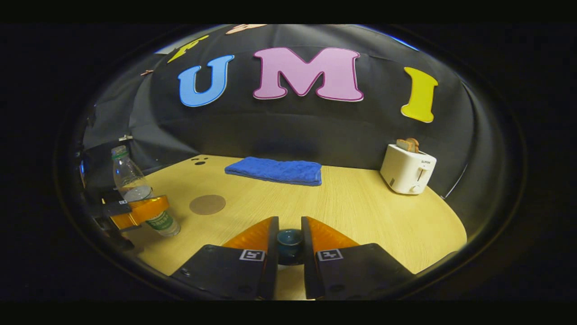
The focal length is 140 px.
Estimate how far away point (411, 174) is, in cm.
31.4
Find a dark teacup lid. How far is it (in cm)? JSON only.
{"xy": [289, 238], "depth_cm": 10.6}
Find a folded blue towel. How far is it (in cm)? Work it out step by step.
Position in the image: (273, 170)
Edge pixels: (228, 165), (321, 175)
Size in pixels = √((321 - 228)² + (175 - 165)²) = 94 px
Real size ≈ 33.1 cm
Distance = focal length × real size / size in pixels = 140 × 33.1 / 94 = 49.3 cm
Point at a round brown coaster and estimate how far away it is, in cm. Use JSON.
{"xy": [207, 204], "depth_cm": 30.7}
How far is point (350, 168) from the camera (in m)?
0.57
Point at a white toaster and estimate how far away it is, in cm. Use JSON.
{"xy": [408, 169], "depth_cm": 32.0}
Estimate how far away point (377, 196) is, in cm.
36.7
